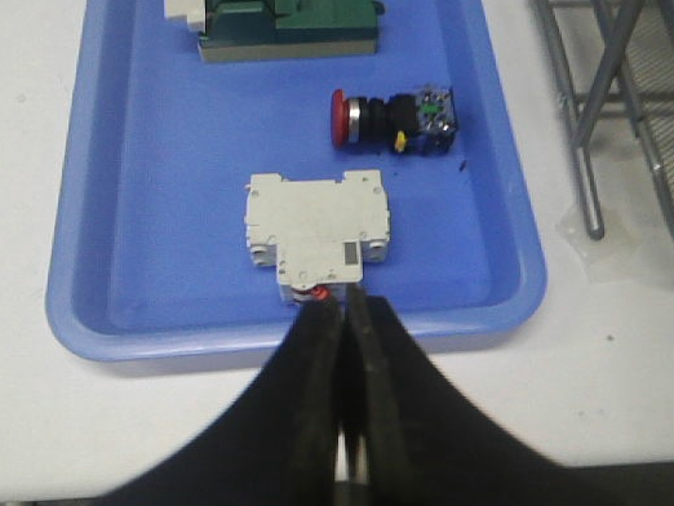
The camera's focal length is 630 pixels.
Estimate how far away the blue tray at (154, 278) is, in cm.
37.6
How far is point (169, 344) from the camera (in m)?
0.32
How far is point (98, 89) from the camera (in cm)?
39.5
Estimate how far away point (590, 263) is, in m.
0.38
